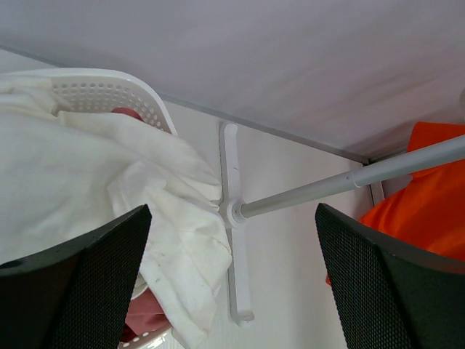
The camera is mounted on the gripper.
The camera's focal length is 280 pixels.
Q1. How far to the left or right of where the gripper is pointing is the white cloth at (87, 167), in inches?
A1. 6.1 inches left to line up with the white cloth at (87, 167).

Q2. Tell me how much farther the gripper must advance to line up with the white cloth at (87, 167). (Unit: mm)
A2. Approximately 117 millimetres.

